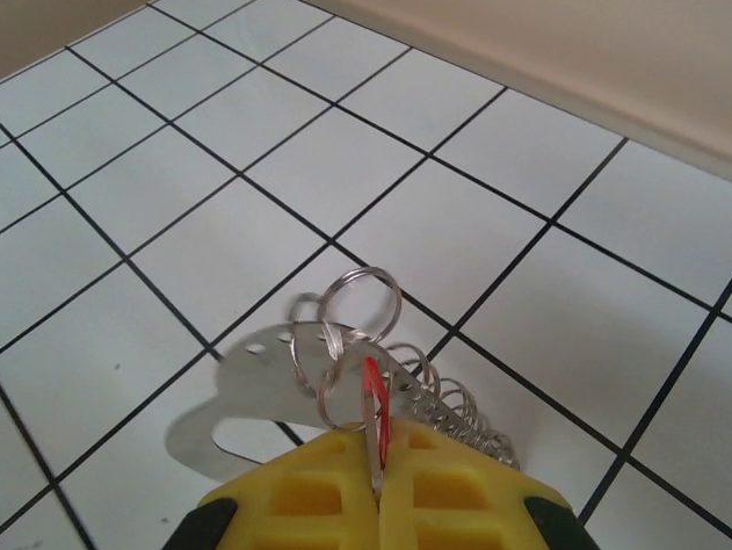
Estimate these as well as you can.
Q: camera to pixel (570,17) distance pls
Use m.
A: 0.34 m.
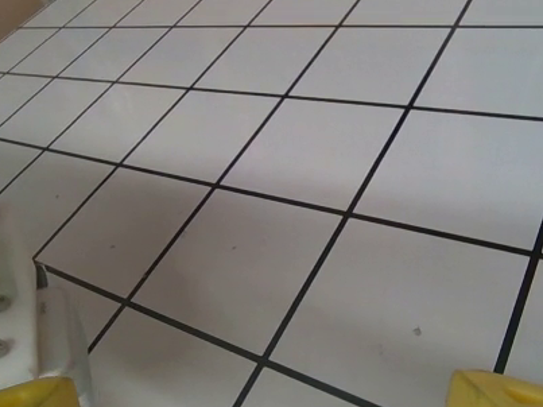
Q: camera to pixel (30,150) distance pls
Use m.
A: 0.48 m.
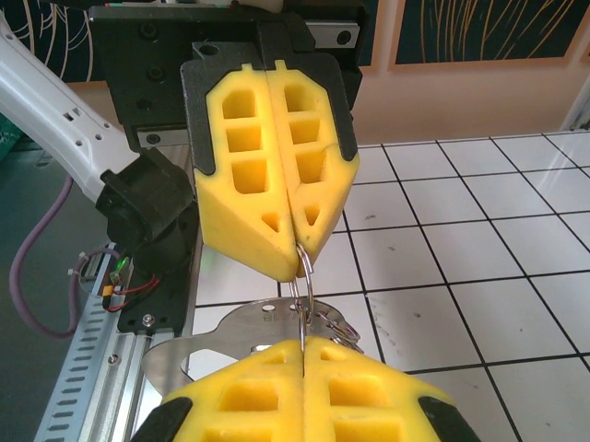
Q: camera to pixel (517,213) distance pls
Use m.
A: 0.52 m.
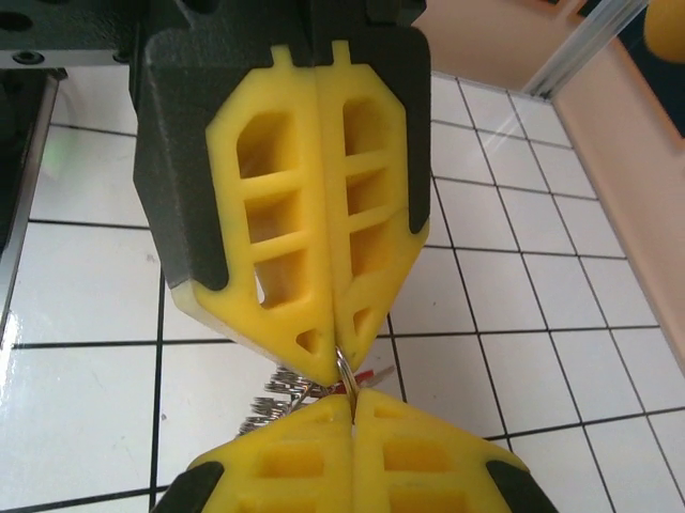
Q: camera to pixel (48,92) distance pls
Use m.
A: 0.38 m.
